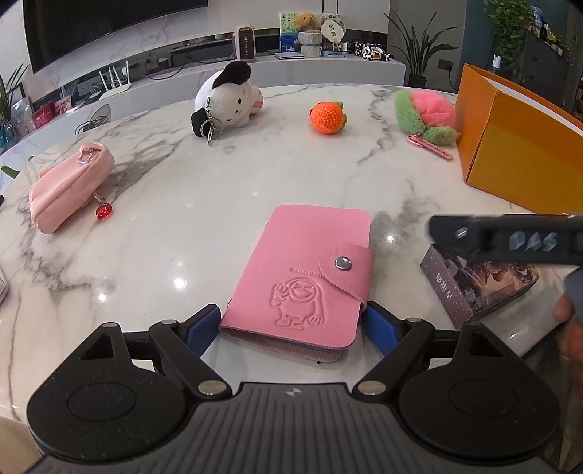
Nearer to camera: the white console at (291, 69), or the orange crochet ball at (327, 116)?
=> orange crochet ball
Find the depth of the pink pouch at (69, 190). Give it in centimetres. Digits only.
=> 20
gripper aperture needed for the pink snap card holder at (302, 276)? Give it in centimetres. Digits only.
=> 7
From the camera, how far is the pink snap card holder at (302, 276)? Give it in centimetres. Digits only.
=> 15
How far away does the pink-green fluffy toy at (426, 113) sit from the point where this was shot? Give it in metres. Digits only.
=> 0.29
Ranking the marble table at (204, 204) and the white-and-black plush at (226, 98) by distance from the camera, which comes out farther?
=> white-and-black plush
